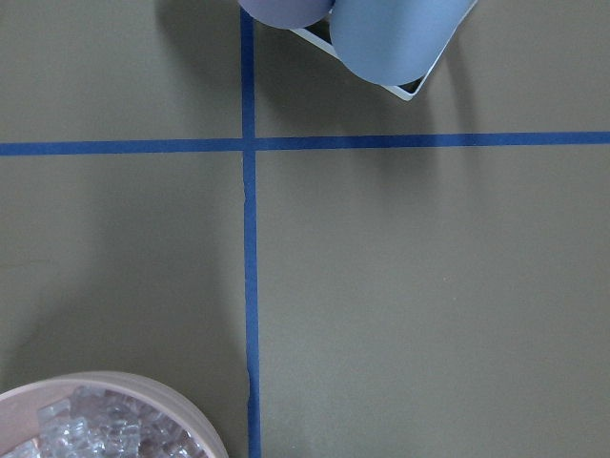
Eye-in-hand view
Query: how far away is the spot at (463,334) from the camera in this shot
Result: 36.0 cm.
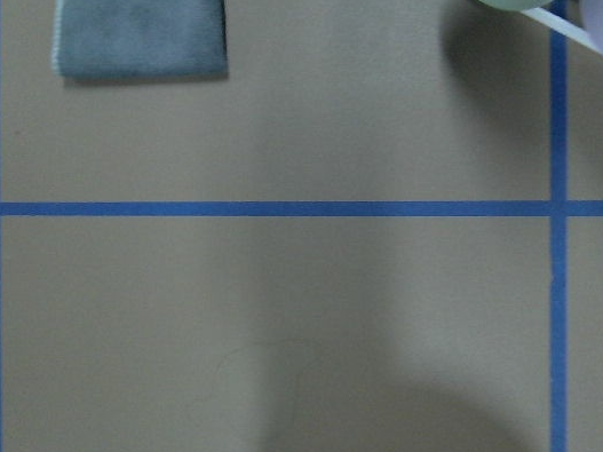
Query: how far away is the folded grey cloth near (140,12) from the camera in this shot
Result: 37.1 cm.
